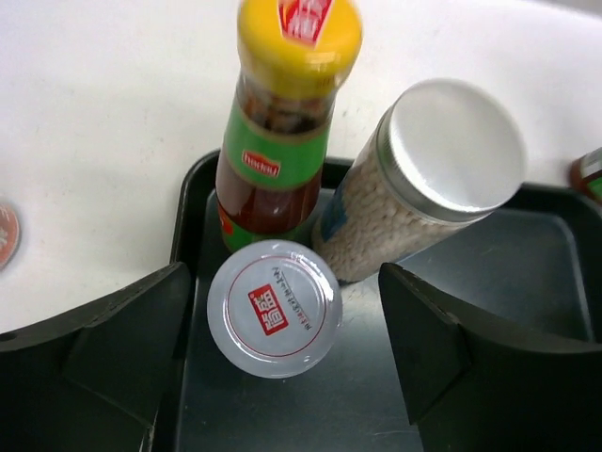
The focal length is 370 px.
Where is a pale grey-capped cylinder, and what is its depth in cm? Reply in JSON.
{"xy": [433, 179], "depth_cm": 13.4}
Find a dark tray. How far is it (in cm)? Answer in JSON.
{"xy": [527, 264], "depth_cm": 29.9}
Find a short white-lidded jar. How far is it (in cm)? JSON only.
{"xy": [274, 308], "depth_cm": 16.3}
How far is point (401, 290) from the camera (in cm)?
12.1
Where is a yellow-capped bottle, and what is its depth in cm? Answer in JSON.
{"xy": [282, 122], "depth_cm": 11.2}
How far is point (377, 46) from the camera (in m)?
0.34
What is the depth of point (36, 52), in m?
0.29
